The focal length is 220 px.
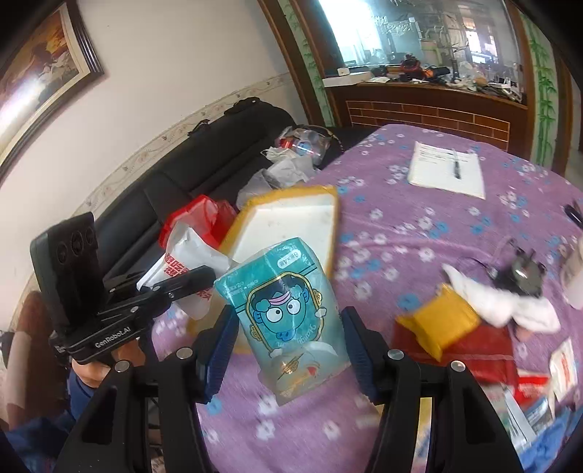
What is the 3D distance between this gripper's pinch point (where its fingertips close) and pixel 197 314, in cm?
10.2

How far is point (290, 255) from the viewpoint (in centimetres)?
11.5

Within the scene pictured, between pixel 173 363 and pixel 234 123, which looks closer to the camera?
pixel 173 363

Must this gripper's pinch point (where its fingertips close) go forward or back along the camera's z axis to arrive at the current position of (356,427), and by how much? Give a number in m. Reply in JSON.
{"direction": "forward", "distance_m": 0.047}

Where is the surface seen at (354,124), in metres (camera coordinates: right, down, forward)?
(0.432, -0.817, 1.236)

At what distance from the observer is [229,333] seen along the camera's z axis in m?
0.096

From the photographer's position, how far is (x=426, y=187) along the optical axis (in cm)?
37.4

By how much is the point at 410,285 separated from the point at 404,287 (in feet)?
0.034

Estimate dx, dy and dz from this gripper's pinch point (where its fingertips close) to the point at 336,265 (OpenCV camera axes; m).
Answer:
(0.073, -0.015, 0.204)

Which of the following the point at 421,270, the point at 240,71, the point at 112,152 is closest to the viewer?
the point at 421,270

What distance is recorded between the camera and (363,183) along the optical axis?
17.19 inches

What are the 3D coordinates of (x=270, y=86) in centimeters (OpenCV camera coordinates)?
(-13.2, -126.4, 136.7)

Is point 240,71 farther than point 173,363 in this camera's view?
Yes

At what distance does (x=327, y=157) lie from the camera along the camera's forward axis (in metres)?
1.152

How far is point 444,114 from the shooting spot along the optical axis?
2.412 ft

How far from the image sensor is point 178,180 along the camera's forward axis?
1026 mm

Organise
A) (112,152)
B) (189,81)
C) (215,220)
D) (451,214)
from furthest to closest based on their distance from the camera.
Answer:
(189,81) → (112,152) → (215,220) → (451,214)

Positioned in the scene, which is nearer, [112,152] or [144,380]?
[144,380]

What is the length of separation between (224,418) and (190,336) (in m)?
0.148

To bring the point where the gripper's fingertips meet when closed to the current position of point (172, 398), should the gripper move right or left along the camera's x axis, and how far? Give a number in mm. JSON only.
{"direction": "left", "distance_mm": 36}

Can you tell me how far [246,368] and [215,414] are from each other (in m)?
0.081

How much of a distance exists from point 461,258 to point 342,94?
4.340ft

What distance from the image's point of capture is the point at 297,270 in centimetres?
11.4

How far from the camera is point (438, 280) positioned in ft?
0.834

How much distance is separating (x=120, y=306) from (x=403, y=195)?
1.483 ft

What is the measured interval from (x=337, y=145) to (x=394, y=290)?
1107mm

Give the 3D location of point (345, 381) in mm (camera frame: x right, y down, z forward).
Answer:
(66, 148, 218)
